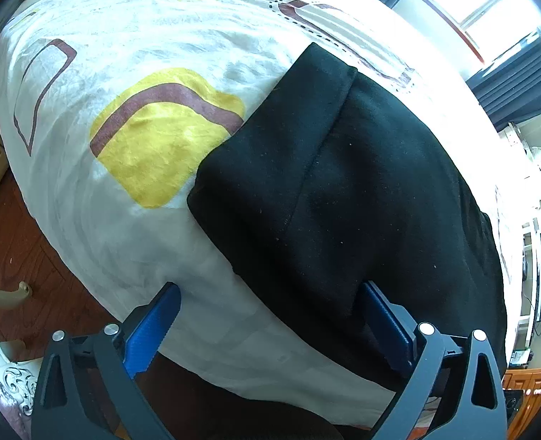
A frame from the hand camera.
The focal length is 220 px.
- camera to the spot at (x=198, y=333) distance pls
1: 77 mm
2: 170 mm
3: 114 mm
- 3
- Tell me if the spot at (x=321, y=55) is beyond 200 mm from the camera.
1: Yes
2: No
- 2
- Does the spot at (x=332, y=182) or the spot at (x=376, y=57) sit farther from the camera?
1: the spot at (x=376, y=57)
2: the spot at (x=332, y=182)
- 1
- Between the spot at (x=321, y=55) and the spot at (x=376, y=57), what's the distance?
1: 470 mm
2: 186 mm
3: 295 mm
- 2
- Which one is more in the foreground, the spot at (x=446, y=186) or the spot at (x=115, y=122)?
1: the spot at (x=446, y=186)
2: the spot at (x=115, y=122)
- 2
- Camera distance of the spot at (x=209, y=358)?
1: 135 mm
2: 94 mm
- 1
